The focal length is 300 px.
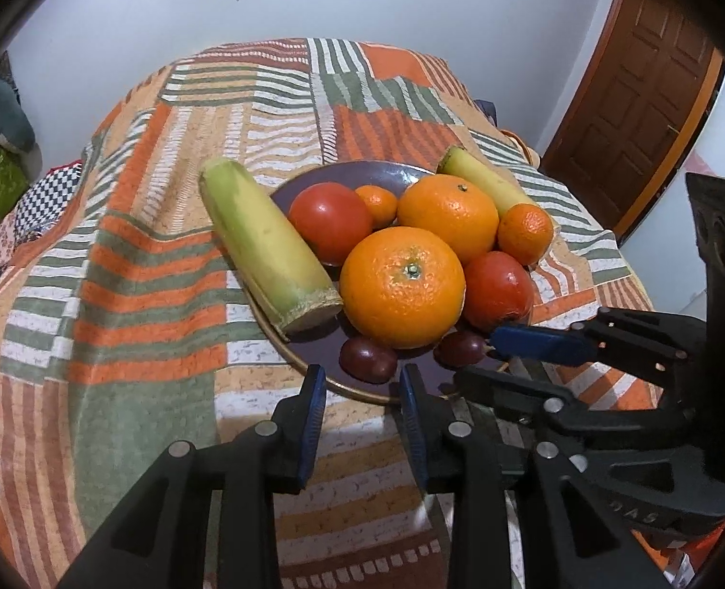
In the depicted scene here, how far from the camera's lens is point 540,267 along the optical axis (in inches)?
8.38

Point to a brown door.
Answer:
(637, 100)

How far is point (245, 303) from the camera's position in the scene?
152mm

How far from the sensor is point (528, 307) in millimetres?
148

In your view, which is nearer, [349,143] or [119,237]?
[119,237]

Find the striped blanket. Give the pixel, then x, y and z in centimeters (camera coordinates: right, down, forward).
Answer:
[139,296], at (-14.6, 0.1, 15.2)

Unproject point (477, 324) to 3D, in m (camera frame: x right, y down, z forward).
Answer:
(0.066, 0.017, 0.160)

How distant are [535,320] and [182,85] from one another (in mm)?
449

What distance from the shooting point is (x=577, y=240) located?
25.7 centimetres

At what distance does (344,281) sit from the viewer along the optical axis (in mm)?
142

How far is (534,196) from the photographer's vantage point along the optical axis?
0.944 feet

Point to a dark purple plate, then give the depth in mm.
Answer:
(320,348), 143 mm

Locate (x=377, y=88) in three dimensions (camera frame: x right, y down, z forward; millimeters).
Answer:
(20, -296, 349)

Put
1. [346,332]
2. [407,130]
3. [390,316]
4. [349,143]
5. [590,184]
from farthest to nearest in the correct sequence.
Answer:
[590,184]
[407,130]
[349,143]
[346,332]
[390,316]

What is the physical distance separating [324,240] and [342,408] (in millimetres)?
87

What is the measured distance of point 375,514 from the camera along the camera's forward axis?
106 mm

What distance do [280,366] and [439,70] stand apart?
0.625m

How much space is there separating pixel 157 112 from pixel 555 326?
0.422 m

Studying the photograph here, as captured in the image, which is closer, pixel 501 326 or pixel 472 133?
pixel 501 326

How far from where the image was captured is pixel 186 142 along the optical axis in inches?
8.75
